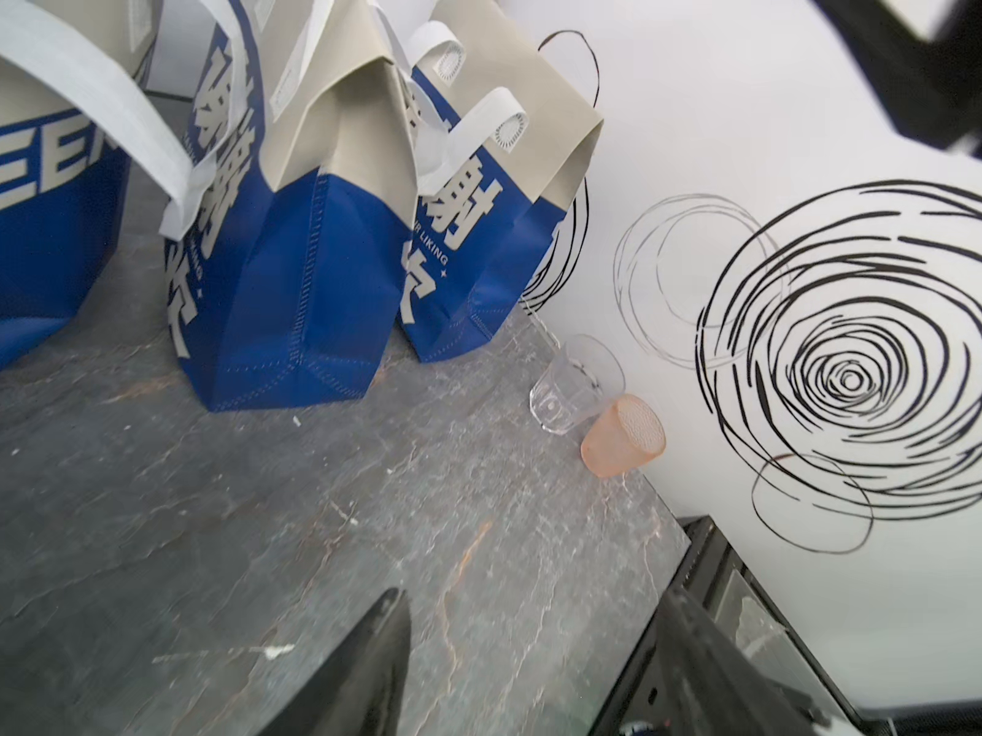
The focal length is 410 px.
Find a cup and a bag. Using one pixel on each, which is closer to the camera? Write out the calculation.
Cup: pixel (623, 443), depth ≈ 43.8 cm
Bag: pixel (483, 228), depth ≈ 34.9 cm
Depths: 34.9 < 43.8
Answer: bag
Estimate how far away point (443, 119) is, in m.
0.368
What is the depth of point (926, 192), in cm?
36.4
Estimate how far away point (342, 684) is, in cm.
6.5
